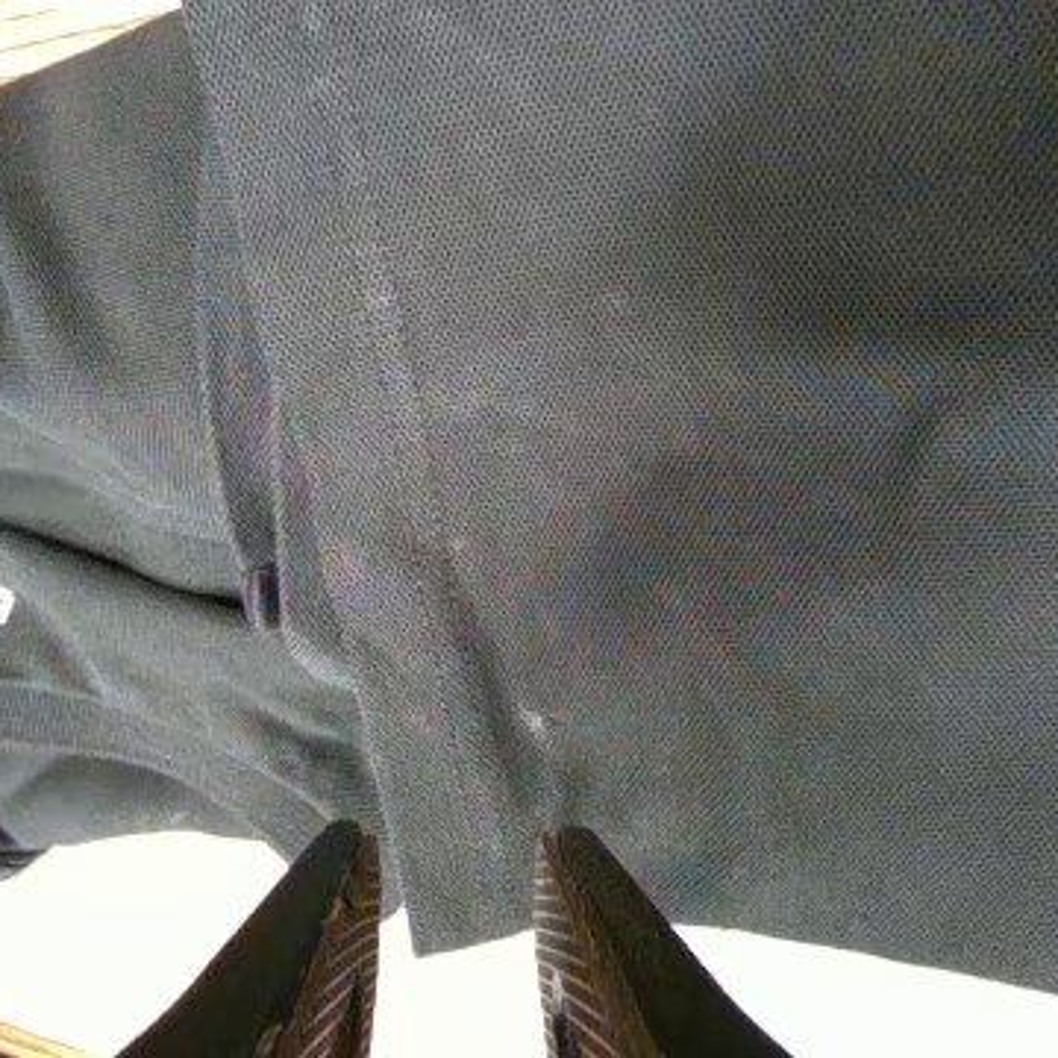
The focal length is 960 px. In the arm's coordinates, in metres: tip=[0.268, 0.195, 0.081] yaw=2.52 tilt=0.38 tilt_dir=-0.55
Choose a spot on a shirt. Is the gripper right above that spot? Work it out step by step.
Shirt: pixel (756, 442)
Going straight down, the gripper lands at: (626, 546)
Error right in the picture ≈ 0.018 m
Error up in the picture ≈ 0.021 m
Picture right, in the arm's axes = (cos(yaw), sin(yaw)) = (cos(2.52), sin(2.52)) = (-0.813, 0.582)
Picture up, in the arm's axes = (-sin(yaw), cos(yaw)) = (-0.582, -0.813)
Move = error right × picture right + error up × picture up = 0.018 × (-0.813, 0.582) + 0.021 × (-0.582, -0.813) = (-0.027, -0.007) m
Goal = tip + move = (0.268, 0.195) + (-0.027, -0.007) = (0.241, 0.188) m
Distance to move = √((-0.027)² + (-0.007)²) = 0.028 m
Lined up (within 0.02 m)? 0.028 ≥ 0.02, so no
